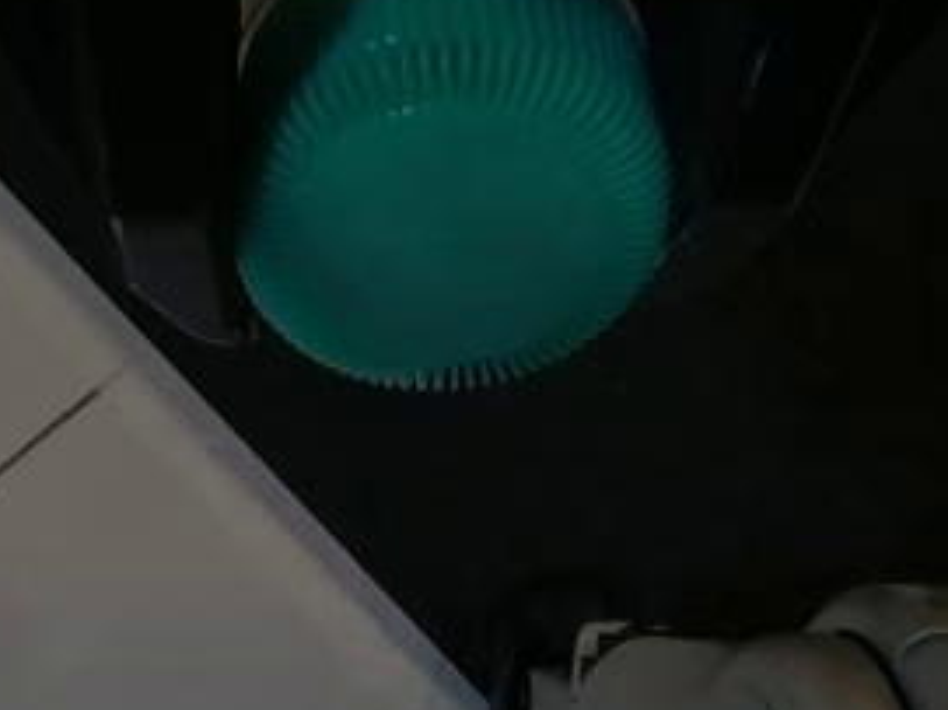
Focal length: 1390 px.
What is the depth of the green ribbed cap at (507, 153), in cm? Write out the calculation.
True size ≈ 2.4 cm
Edges: (253, 153), (662, 153)
Size in pixels = 662 - 253 = 409 px
Distance from the camera = focal length * true size / size in pixels = 1390 * 2.4 / 409 = 8.2 cm
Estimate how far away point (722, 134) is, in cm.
8.2
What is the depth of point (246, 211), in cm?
8.4
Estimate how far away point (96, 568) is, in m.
0.594
